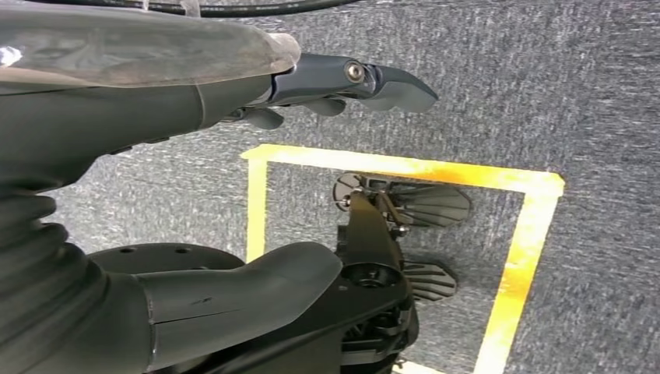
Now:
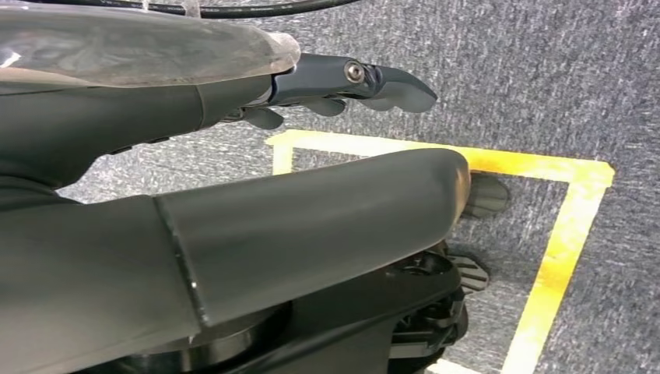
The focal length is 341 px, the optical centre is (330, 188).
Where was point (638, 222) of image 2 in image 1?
[588, 229]
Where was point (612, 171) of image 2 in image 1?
[563, 182]
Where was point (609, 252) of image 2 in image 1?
[564, 257]
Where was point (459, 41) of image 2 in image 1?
[419, 61]
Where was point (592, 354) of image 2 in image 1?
[555, 355]
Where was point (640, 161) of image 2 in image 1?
[586, 172]
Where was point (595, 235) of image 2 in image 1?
[551, 242]
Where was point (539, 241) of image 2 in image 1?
[501, 248]
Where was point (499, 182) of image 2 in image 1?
[461, 193]
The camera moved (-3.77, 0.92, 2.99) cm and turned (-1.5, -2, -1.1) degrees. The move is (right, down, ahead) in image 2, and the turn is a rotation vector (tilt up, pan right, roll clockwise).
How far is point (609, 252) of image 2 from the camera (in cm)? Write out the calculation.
Same point in image 1: (564, 257)
Lens distortion: small
With the camera's turn undone = (564, 257) rotated by (1.5, 2, 1.1) degrees = (579, 254)
Disparity in x = 579 − 609 = -30 px
Pixels from centre = 579 − 330 = 249 px
Depth = (focal length × move right − pixels from centre × move ahead) / disparity = (341 × (-3.77) − 249 × 2.99) / (-30) = (-1285.57 − 744.51) / (-30) = -2030.08 / (-30) = 67.7 cm
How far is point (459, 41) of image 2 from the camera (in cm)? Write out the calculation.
Same point in image 1: (419, 61)
Lens distortion: small
With the camera's turn undone = (419, 61) rotated by (1.5, 2, 1.1) degrees = (435, 51)
Disparity in x = 435 − 459 = -24 px
Pixels from centre = 435 − 330 = 105 px
Depth = (focal length × move right − pixels from centre × move ahead) / disparity = (341 × (-3.77) − 105 × 2.99) / (-24) = (-1285.57 − 313.95) / (-24) = -1599.52 / (-24) = 66.6 cm
